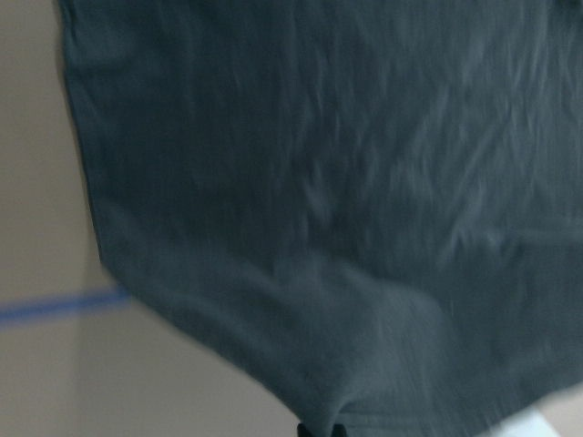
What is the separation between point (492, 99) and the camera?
349 mm

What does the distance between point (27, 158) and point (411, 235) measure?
25.8 cm

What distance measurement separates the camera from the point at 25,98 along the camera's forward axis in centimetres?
23.9

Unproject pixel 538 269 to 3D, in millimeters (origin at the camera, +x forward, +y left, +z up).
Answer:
(359, -210, -41)

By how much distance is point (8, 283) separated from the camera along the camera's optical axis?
256 millimetres

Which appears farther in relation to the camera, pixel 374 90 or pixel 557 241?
pixel 557 241

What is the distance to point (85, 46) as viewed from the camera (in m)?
0.248

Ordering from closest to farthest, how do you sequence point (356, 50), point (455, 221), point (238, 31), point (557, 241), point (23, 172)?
point (23, 172), point (238, 31), point (356, 50), point (455, 221), point (557, 241)

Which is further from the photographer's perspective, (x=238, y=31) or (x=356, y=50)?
(x=356, y=50)

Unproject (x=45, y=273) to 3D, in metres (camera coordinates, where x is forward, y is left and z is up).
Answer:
(0.264, 0.154, -0.033)

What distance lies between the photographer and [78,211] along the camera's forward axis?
265 millimetres

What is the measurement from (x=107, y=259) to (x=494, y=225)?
0.297 m

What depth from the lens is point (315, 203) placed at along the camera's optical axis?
0.293 m

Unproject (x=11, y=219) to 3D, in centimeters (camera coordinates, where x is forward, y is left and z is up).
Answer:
(25.0, 16.6, 0.1)

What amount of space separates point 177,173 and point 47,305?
117 mm

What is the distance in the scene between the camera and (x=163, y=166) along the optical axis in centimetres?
27.1

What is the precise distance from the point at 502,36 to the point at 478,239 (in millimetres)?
170

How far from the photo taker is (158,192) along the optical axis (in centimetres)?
27.3

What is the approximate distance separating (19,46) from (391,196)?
248 millimetres

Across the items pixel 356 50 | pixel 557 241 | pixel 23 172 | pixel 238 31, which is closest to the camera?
pixel 23 172

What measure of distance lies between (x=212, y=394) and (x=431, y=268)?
19.8 cm

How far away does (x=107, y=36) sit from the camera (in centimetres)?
25.3

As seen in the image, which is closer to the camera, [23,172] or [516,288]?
[23,172]
